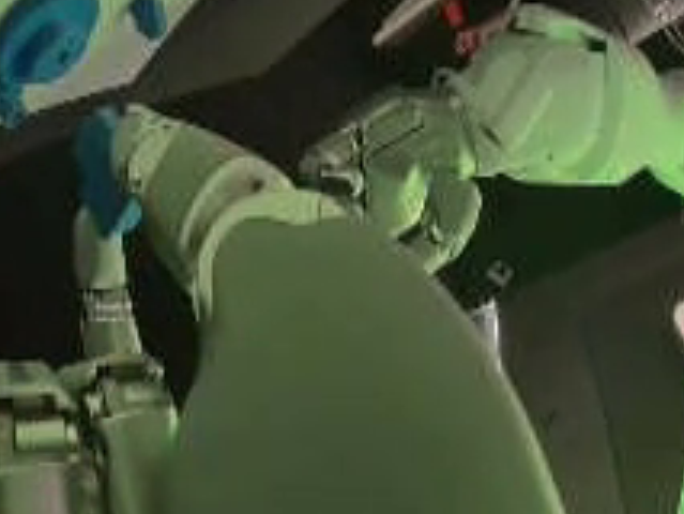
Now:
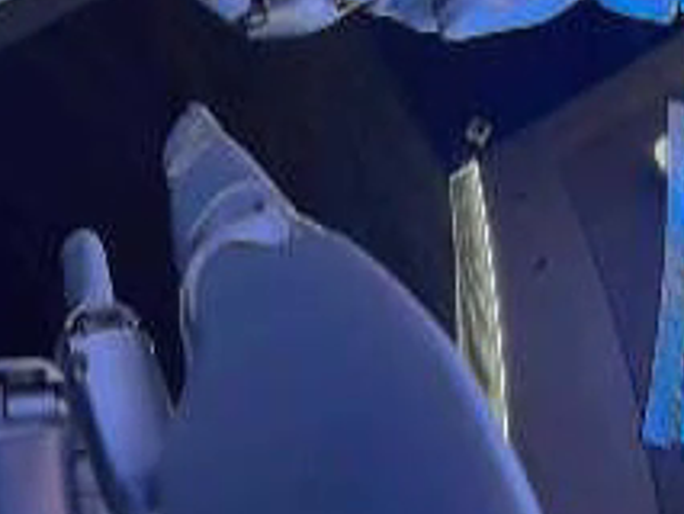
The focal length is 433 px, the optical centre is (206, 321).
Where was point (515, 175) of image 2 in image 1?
[534, 320]
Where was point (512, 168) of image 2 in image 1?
[531, 314]
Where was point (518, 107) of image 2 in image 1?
[545, 254]
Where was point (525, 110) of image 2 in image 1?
[549, 259]
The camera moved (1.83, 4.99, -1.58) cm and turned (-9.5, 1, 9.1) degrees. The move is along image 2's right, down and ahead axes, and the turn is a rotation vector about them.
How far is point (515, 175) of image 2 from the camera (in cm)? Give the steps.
Match in image 1: (534, 320)
Lens distortion: too large to triangulate
Estimated depth: about 212.6 cm
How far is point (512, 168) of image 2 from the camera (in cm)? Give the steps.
Match in image 1: (531, 314)
Lens distortion: too large to triangulate
Estimated depth: about 216.1 cm
